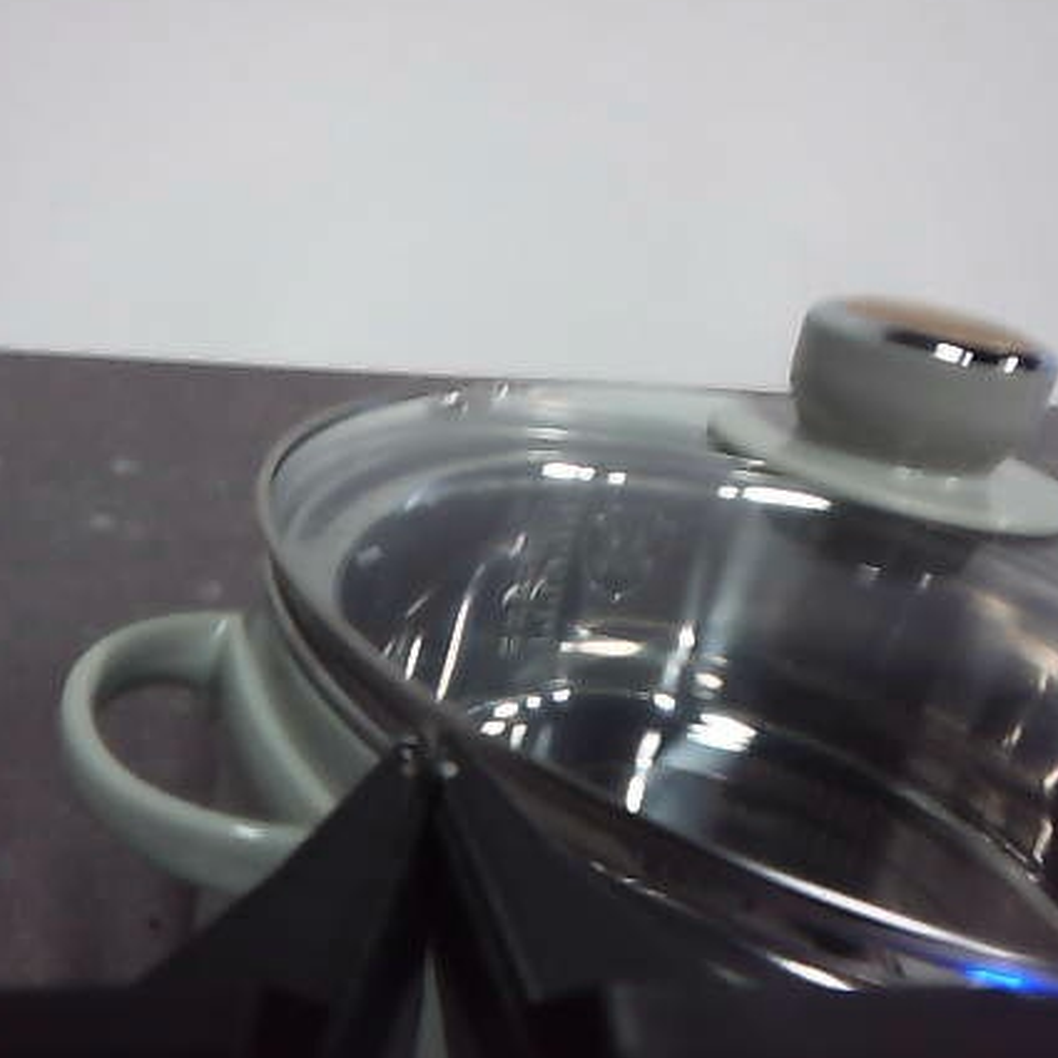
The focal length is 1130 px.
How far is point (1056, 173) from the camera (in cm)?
98.0
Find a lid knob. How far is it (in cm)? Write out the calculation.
Location: (897, 379)
Opposite edges: (900, 463), (938, 311)
Size in the image = √((938 − 900)² + (463 − 311)²) = 157 px
Actual size ≈ 3.1 cm
Distance from the camera = focal length × actual size ÷ size in the image = 1130 × 3.1 ÷ 157 = 22.3 cm
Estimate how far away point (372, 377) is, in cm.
81.9
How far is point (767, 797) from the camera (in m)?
0.33
